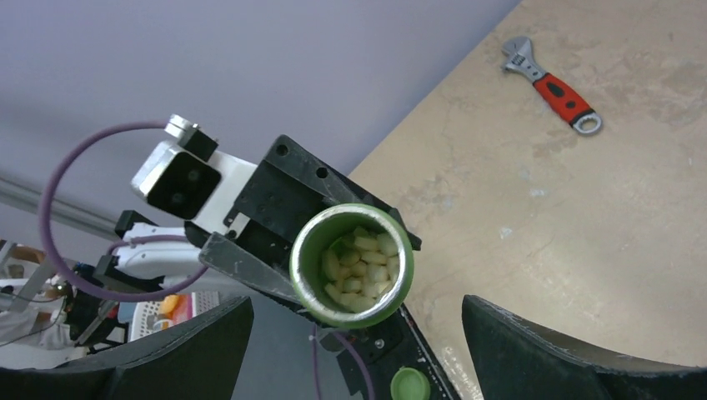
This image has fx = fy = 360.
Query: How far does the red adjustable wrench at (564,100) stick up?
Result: 0.018 m.
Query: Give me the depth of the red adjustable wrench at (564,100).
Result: 0.514 m.
